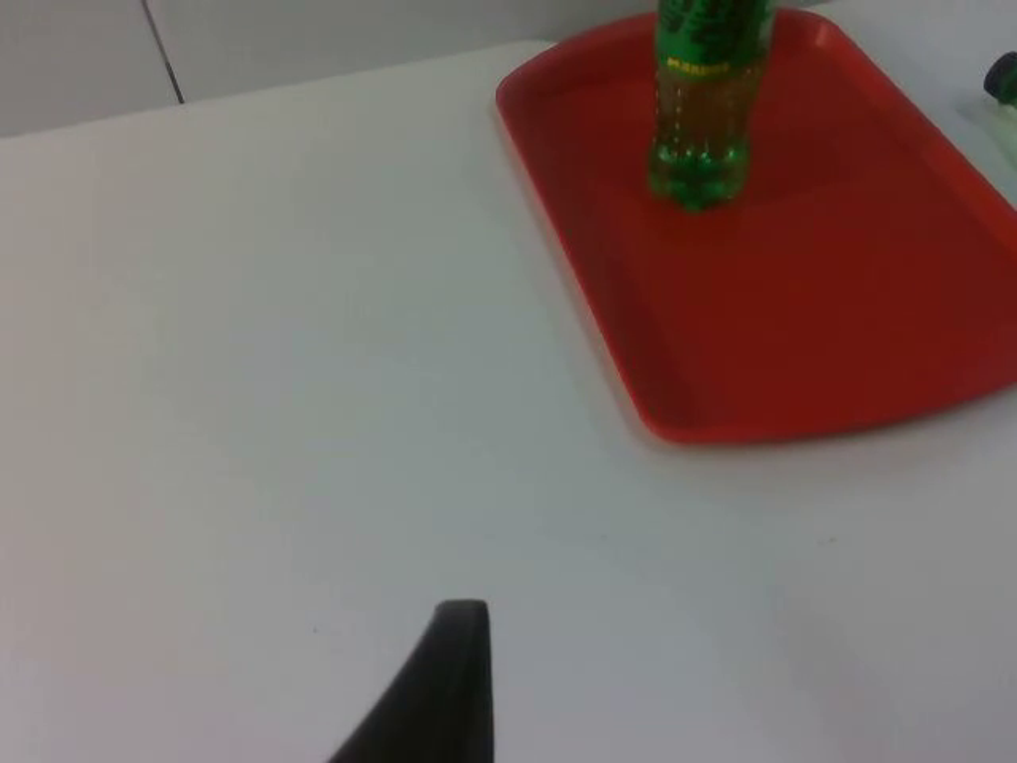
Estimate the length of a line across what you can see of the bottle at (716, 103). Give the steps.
Real span: about 5.4 cm
Edge pixels: (656, 101), (751, 105)
Span in pixels = sqrt((751 - 656)^2 + (105 - 101)^2) = 95 px
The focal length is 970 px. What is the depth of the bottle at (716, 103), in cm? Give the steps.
Depth = focal length * real span / span in pixels = 970 * 5.4 / 95 = 55.1 cm
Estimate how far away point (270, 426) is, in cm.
52.0
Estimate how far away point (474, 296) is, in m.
0.574
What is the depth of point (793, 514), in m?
0.465
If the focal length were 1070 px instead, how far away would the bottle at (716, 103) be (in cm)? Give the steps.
Depth = focal length * real span / span in pixels = 1070 * 5.4 / 95 = 60.8 cm
